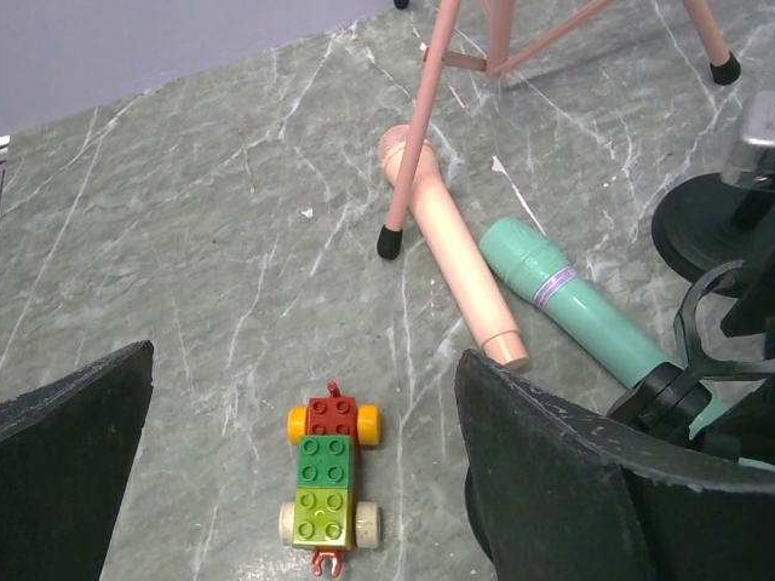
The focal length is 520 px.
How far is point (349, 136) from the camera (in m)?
0.528
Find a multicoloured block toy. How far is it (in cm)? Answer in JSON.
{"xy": [327, 523], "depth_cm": 29.9}
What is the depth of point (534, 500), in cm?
9.4
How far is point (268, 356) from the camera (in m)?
0.419
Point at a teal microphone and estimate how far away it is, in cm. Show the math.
Location: (527, 260)
Edges: (560, 323), (593, 288)
Size in the image = √((593 − 560)² + (323 − 288)²) = 48 px
Real size ≈ 3.3 cm
Depth = focal length × real size / size in the image = 520 × 3.3 / 48 = 35.8 cm
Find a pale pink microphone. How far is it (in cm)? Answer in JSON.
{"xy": [434, 211], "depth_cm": 41.7}
